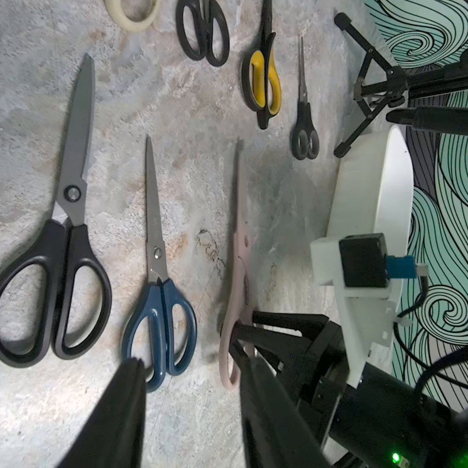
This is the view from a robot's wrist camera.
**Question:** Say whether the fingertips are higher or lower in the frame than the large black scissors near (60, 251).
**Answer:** lower

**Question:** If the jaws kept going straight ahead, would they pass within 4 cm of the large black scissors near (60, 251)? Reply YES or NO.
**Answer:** NO

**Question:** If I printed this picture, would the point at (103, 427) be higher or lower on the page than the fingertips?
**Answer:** lower

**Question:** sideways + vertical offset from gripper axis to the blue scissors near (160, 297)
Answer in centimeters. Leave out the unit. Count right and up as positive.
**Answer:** [-2.4, -7.5]

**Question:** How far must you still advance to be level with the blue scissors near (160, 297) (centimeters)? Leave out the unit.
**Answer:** 10.9

